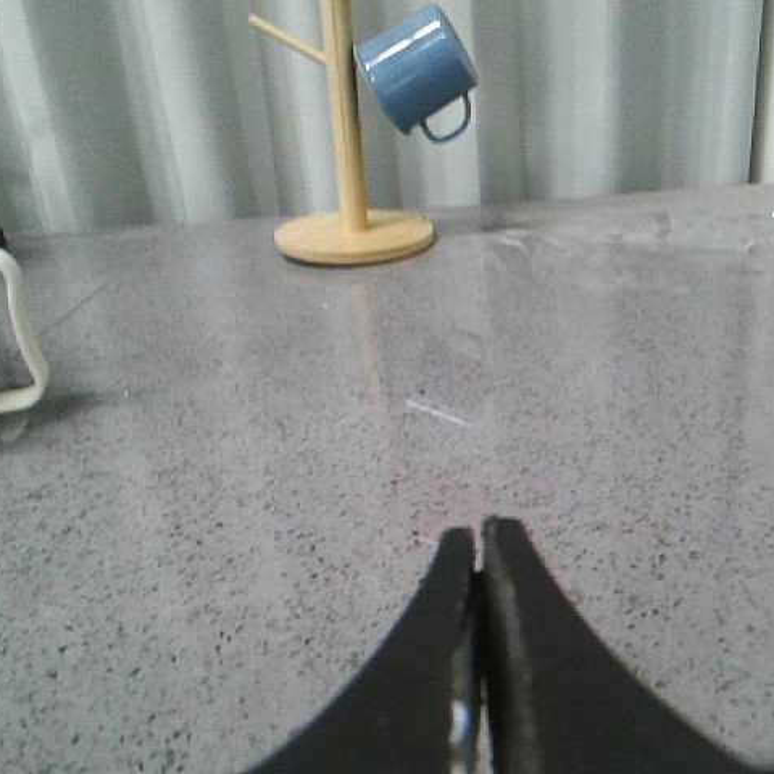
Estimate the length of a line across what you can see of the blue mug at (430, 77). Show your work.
Real span ≈ 7.4 cm
Endpoints: (380, 107), (469, 55)
Apparent span = √((469 - 380)² + (107 - 55)²) = 103 px
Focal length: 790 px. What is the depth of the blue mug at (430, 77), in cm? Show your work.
Distance = focal length × real span / apparent span = 790 × 7.4 / 103 = 56.8 cm
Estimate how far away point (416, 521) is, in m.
0.287
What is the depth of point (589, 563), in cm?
26.2
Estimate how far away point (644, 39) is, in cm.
74.6
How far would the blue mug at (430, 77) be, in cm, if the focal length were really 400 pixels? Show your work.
Distance = focal length × real span / apparent span = 400 × 7.4 / 103 = 28.7 cm
